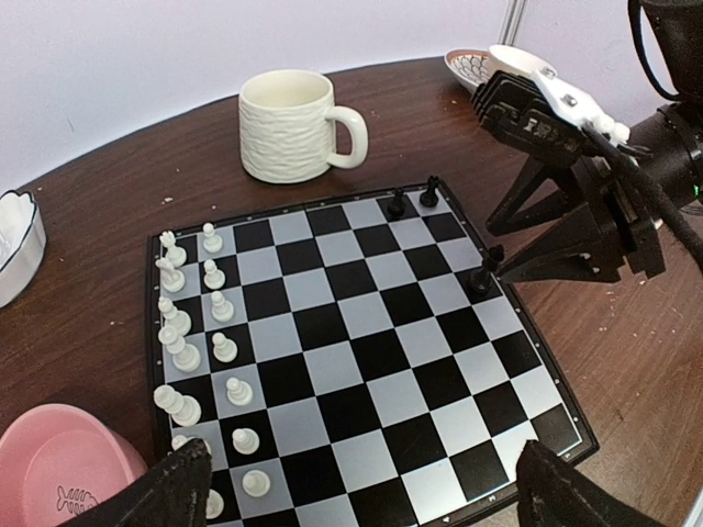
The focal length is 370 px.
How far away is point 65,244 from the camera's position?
29.3 centimetres

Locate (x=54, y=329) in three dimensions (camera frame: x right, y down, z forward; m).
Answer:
(-0.263, 0.048, 0.239)

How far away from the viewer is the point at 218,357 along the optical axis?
224 mm

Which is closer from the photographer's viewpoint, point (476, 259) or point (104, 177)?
point (476, 259)

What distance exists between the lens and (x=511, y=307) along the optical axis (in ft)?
0.89

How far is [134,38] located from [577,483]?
55.9 cm

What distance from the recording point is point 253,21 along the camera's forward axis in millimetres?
423

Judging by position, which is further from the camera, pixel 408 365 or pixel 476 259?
pixel 476 259

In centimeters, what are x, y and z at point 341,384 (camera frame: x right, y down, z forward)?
(-1.3, 7.0, 22.6)

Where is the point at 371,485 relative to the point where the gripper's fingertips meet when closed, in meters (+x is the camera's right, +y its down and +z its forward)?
(0.005, 0.069, 0.097)

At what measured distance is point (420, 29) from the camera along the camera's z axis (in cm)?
58.6

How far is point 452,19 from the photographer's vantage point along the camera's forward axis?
0.60 meters

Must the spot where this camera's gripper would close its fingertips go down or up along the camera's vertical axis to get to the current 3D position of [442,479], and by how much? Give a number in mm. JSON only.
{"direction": "down", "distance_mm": 69}

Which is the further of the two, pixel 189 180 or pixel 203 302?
pixel 189 180

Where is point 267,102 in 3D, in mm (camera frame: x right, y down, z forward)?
(-96, -176, 344)

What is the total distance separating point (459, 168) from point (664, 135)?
0.853ft

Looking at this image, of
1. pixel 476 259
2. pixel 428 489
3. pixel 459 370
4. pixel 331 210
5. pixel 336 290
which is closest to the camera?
pixel 428 489

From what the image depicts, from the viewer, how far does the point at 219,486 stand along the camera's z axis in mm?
180

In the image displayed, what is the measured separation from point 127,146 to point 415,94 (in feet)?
1.34

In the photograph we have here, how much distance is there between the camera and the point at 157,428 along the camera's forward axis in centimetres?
19.7

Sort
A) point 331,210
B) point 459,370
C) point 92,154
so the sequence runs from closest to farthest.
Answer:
1. point 459,370
2. point 331,210
3. point 92,154

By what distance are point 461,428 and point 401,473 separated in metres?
0.05

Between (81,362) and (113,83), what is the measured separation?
36.6 cm

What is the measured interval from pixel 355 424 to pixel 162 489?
157 millimetres

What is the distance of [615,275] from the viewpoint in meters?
0.19

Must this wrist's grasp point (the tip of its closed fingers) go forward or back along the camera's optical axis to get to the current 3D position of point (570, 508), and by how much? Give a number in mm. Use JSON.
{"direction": "back", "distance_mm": 31}

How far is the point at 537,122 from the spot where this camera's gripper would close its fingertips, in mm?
142
